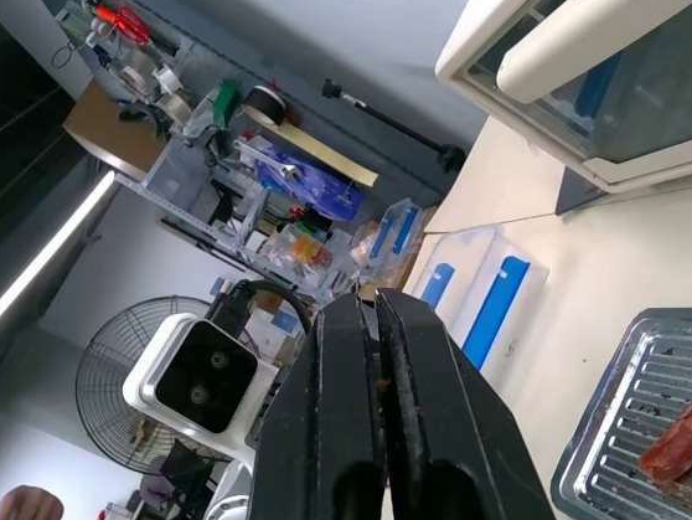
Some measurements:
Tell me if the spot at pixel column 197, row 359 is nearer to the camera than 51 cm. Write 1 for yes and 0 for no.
1
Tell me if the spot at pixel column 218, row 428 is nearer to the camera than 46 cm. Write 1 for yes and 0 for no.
1
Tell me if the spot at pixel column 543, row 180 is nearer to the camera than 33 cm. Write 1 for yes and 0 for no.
0
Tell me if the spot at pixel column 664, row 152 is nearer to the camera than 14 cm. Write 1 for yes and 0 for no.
0
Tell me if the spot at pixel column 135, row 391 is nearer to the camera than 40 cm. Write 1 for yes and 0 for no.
1
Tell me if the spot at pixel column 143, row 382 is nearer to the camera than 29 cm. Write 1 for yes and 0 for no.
1
